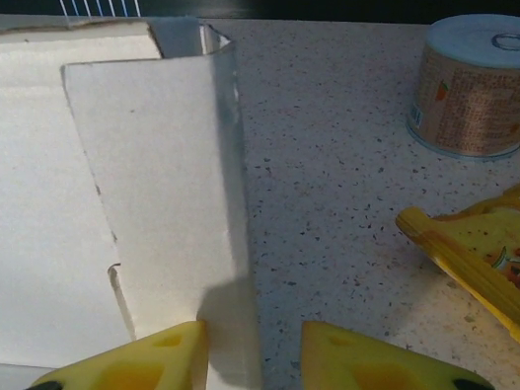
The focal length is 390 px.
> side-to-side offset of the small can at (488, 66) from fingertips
right 0.126 m
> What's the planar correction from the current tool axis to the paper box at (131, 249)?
left 0.028 m, up 0.023 m
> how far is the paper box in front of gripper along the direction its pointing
0.005 m
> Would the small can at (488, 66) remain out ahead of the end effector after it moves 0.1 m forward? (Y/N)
Y
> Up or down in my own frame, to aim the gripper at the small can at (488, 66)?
up
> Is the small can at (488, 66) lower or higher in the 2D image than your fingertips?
higher
